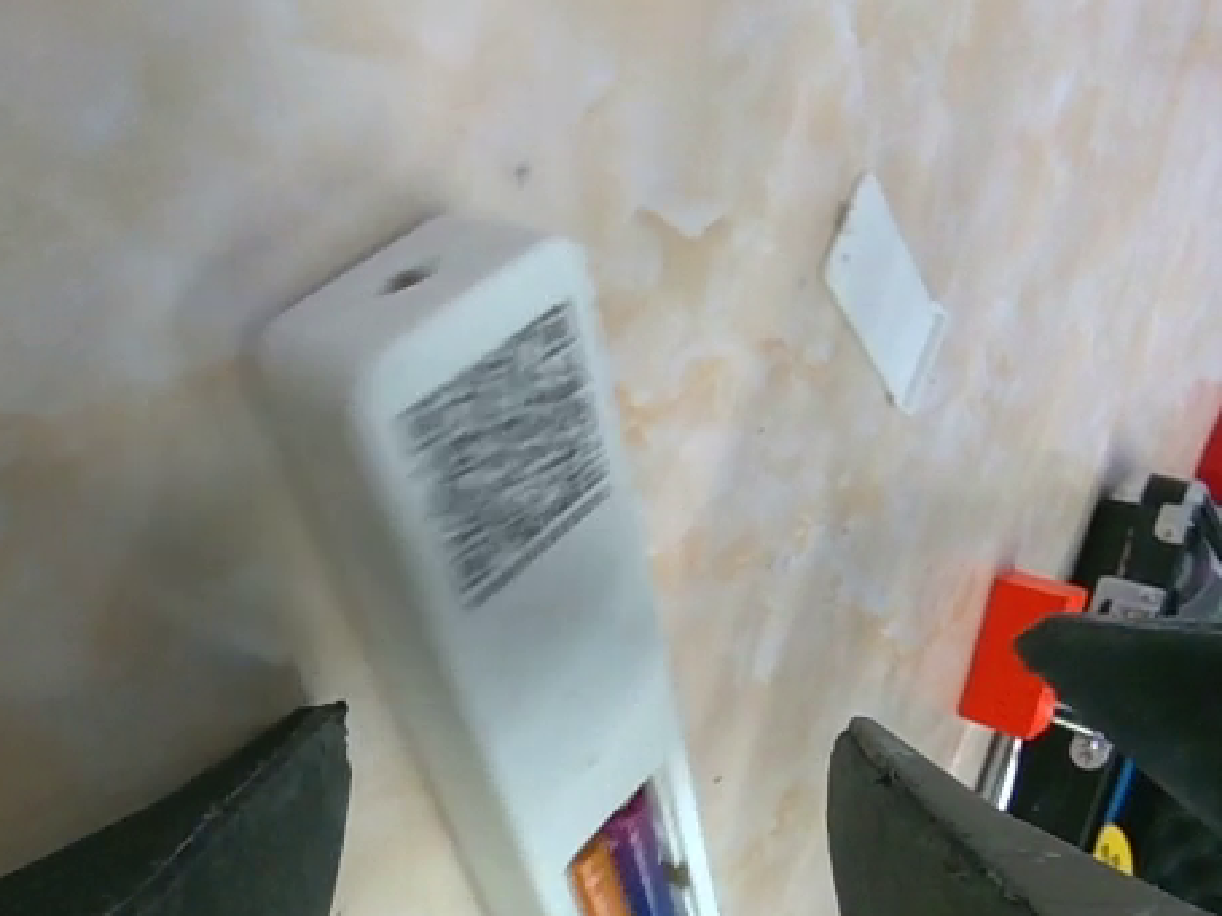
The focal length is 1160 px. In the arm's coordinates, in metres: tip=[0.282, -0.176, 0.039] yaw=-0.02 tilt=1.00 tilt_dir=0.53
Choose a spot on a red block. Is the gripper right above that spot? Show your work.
Red block: pixel (1003, 702)
Going straight down, the gripper lands at: (528, 728)
Offset right in the image ≈ 0.257 m
Offset up in the image ≈ -0.110 m (measured in the arm's xy plane; from this camera angle, the point appears above the landing spot)
Image right, in the arm's axes = (cos(yaw), sin(yaw)) = (cos(-0.02), sin(-0.02)) = (1.000, -0.020)
Image up, in the arm's axes = (-sin(yaw), cos(yaw)) = (0.020, 1.000)
Move = offset right × image right + offset up × image up = 0.257 × (1.000, -0.020) + (-0.110) × (0.020, 1.000) = (0.255, -0.115) m
Target = tip + move = (0.282, -0.176) + (0.255, -0.115) = (0.537, -0.291) m
Length of the move = √(0.255² + (-0.115)²) = 0.280 m
Lined up (within 0.02 m)? 0.280 ≥ 0.02, so no
